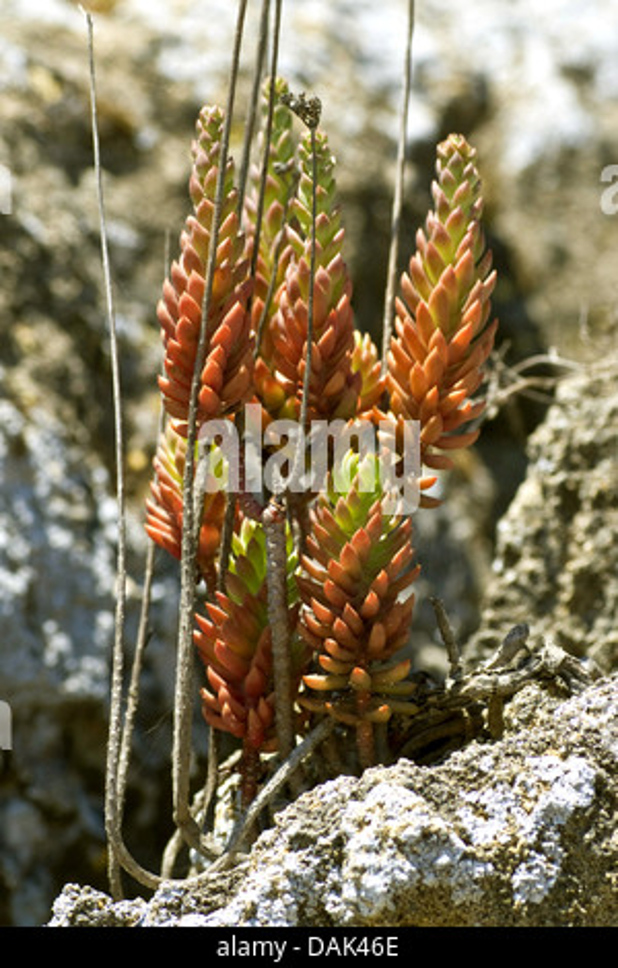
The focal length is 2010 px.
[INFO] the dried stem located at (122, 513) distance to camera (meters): 0.26
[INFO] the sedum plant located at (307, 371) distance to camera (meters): 0.26
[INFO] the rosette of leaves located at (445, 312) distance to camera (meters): 0.27
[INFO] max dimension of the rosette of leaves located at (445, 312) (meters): 0.04
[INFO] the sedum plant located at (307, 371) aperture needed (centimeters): 4
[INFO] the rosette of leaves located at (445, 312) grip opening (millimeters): 13
